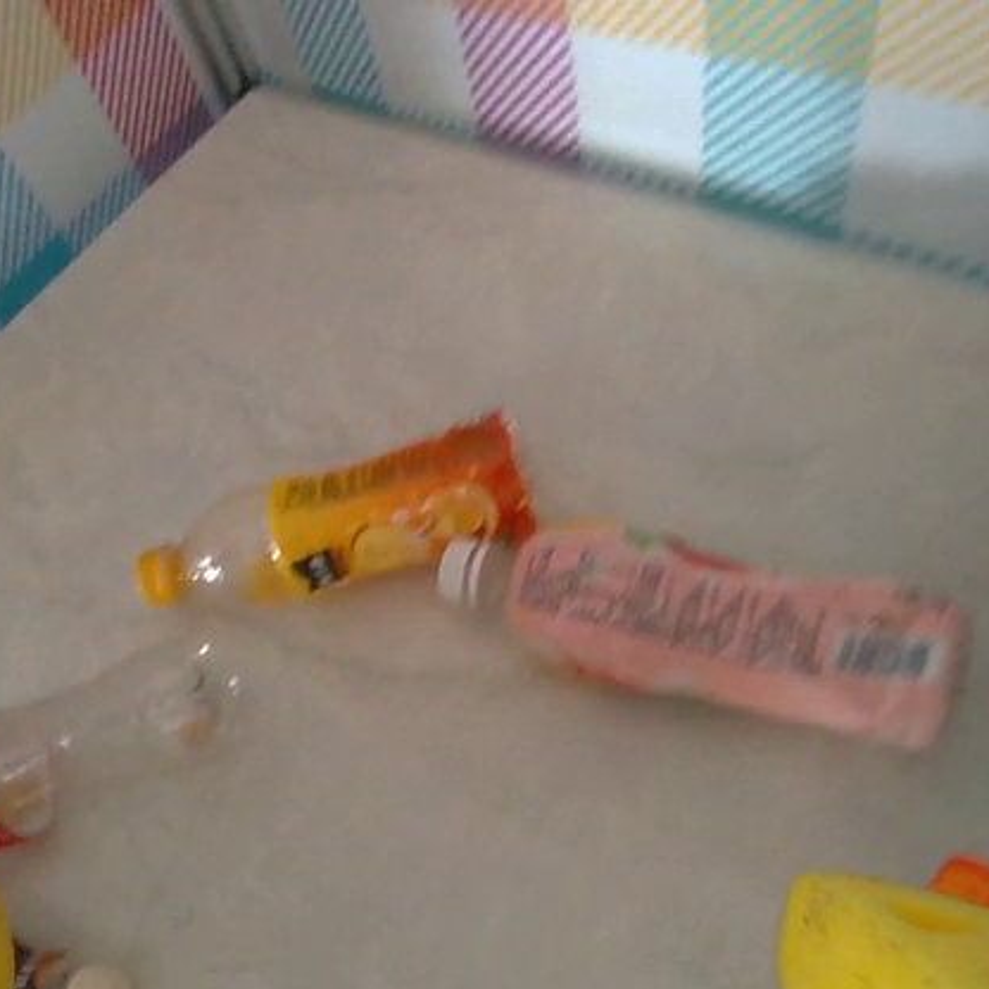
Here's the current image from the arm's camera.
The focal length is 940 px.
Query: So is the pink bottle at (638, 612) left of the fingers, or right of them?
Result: right
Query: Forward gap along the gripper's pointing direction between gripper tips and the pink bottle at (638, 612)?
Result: ~25.8 cm
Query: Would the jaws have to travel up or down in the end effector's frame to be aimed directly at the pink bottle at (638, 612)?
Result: down
